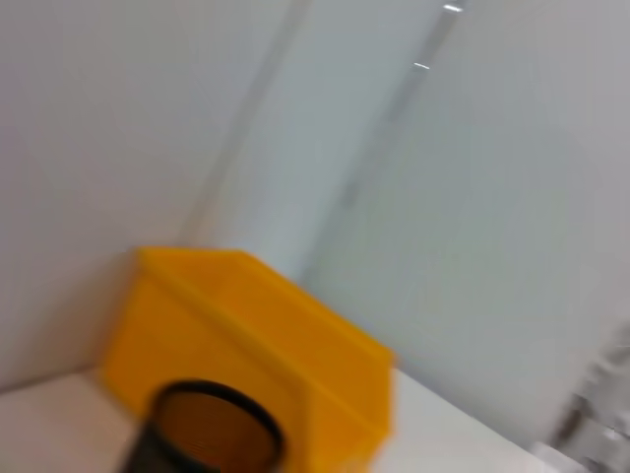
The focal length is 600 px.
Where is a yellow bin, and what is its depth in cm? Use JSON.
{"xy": [211, 314], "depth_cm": 43.1}
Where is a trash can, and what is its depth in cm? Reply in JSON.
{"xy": [204, 428], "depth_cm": 37.0}
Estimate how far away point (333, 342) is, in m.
0.520
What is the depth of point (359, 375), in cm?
50.9
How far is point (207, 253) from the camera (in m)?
0.534
